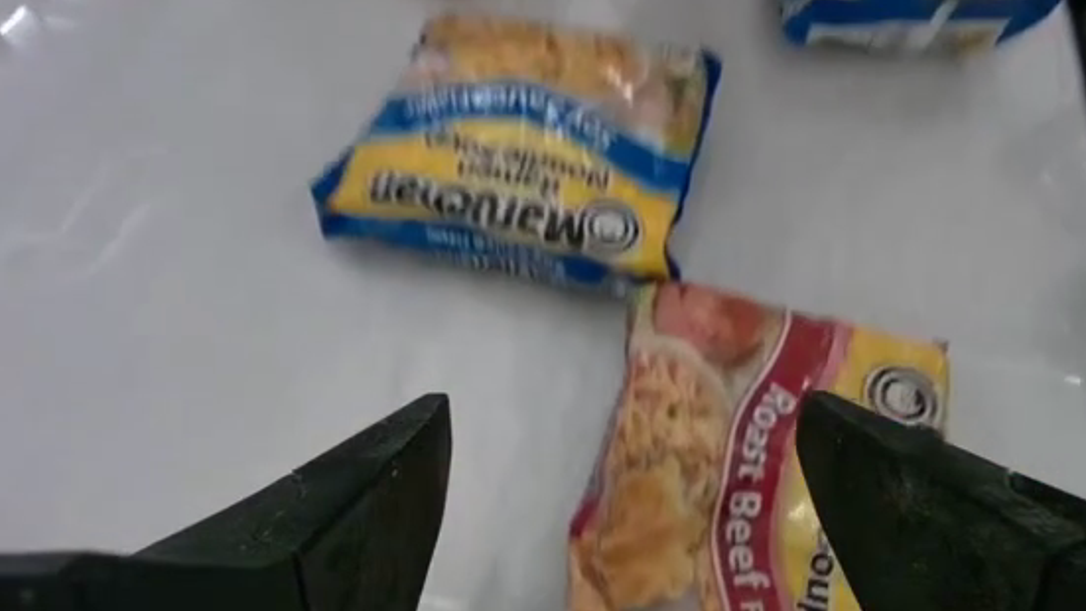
Operator: Find the red roast-beef packet. Give the pixel, then the depth in cm. Answer 'missing' if you can't see it.
Robot: (757, 477), 17.7 cm
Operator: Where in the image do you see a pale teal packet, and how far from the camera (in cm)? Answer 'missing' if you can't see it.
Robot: missing
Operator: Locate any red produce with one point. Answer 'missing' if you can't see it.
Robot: missing
